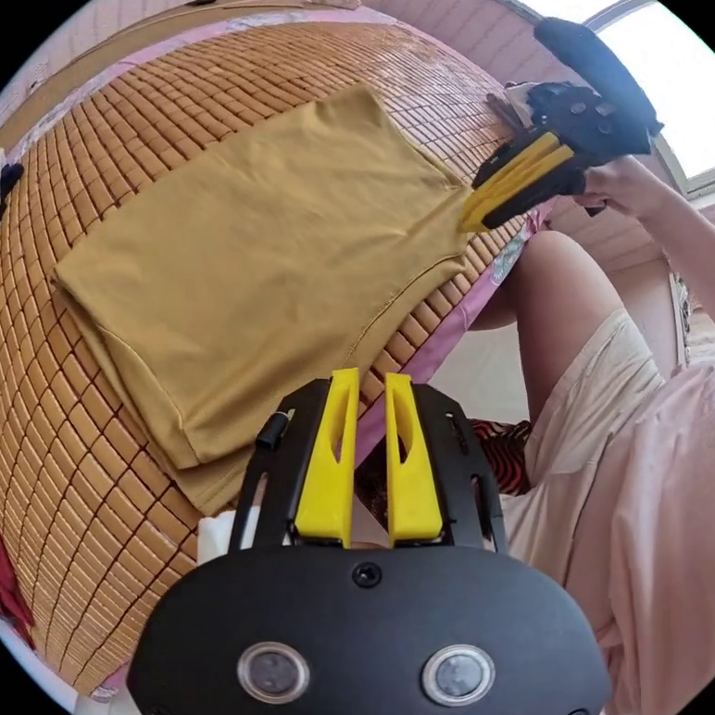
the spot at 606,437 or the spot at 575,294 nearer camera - the spot at 606,437
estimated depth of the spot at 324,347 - 21.8 cm
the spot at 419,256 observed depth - 26.2 cm
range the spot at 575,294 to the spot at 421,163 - 27.5 cm
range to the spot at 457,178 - 30.1 cm
